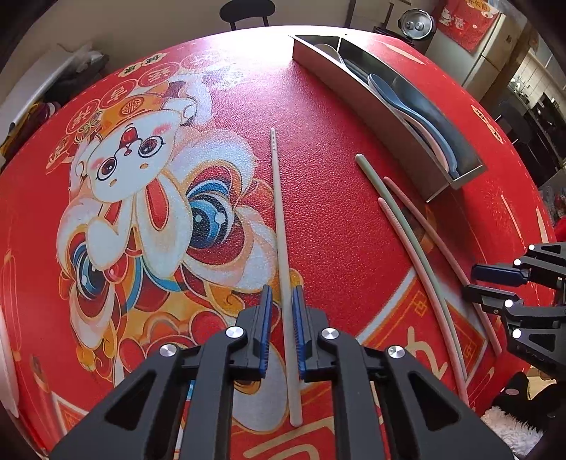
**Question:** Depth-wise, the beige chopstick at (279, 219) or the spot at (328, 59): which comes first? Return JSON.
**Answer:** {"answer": "beige chopstick at (279, 219)"}

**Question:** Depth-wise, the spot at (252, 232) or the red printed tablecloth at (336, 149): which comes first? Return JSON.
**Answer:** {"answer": "spot at (252, 232)"}

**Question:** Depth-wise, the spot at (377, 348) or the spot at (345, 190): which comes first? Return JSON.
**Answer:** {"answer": "spot at (377, 348)"}

